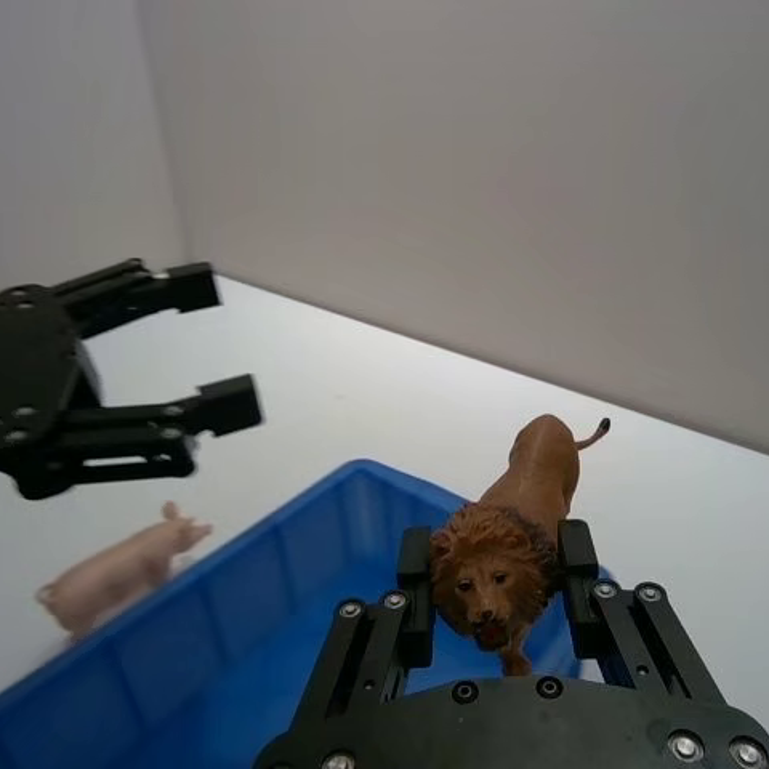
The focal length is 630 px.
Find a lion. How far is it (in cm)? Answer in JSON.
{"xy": [513, 529], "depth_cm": 15.4}
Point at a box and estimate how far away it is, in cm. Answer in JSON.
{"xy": [271, 593], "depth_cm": 34.8}
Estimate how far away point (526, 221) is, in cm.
57.1
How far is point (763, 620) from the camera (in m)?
0.373
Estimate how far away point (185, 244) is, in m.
0.912
